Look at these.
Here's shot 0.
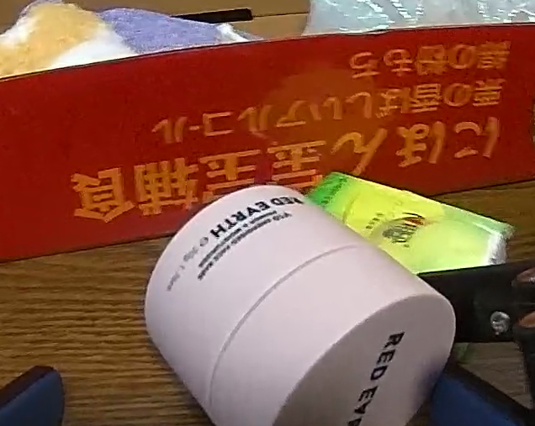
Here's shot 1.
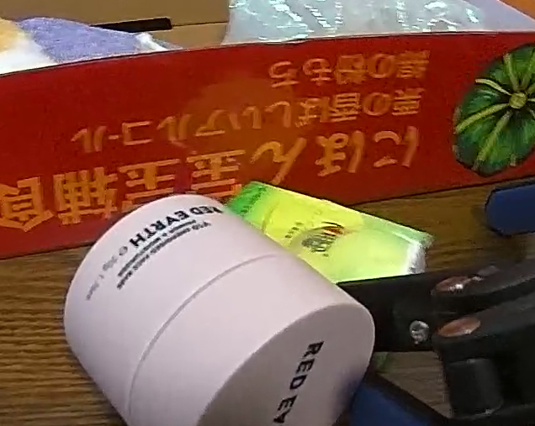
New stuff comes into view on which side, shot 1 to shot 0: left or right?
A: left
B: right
A
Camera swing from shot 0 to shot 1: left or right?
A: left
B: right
B
